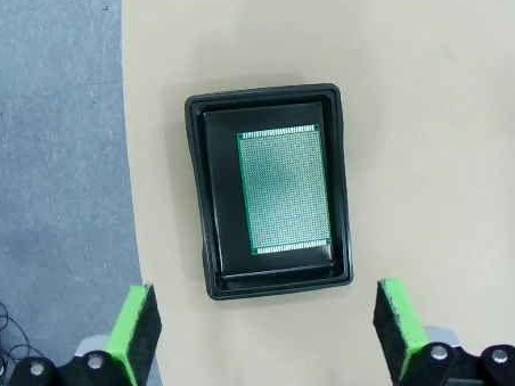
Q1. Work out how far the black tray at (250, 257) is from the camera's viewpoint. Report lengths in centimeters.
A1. 39.7

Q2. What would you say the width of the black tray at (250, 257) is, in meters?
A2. 0.133

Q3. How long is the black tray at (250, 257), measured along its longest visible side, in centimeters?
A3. 18.9

